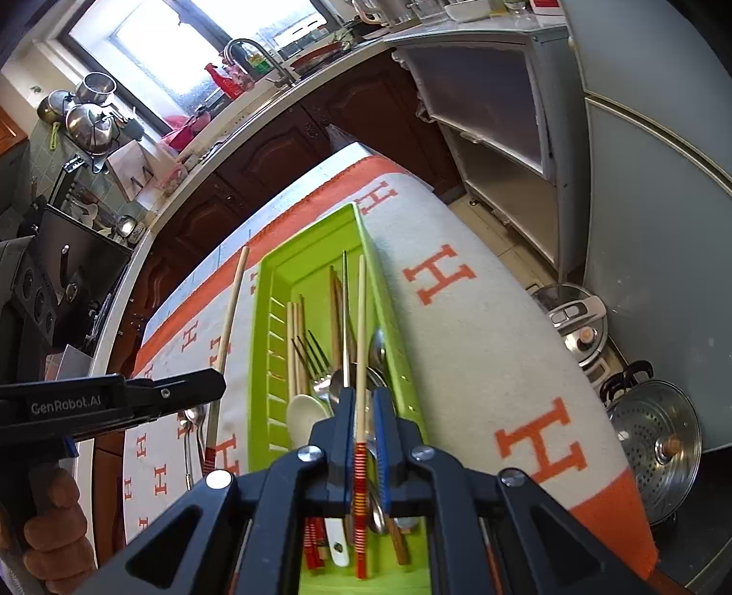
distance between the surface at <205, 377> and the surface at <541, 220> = 32.2 inches
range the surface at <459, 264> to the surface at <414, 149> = 37.1 inches
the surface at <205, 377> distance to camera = 5.4 inches
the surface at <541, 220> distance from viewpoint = 26.5 inches
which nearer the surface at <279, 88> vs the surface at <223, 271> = the surface at <223, 271>
